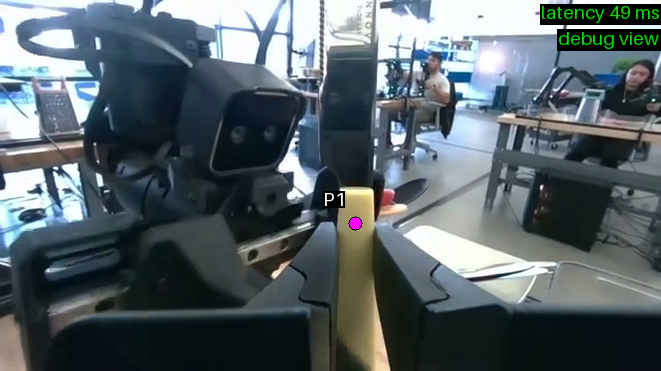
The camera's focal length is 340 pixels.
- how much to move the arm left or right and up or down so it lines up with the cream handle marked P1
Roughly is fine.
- Left: 0.00 meters, then up: 0.01 meters
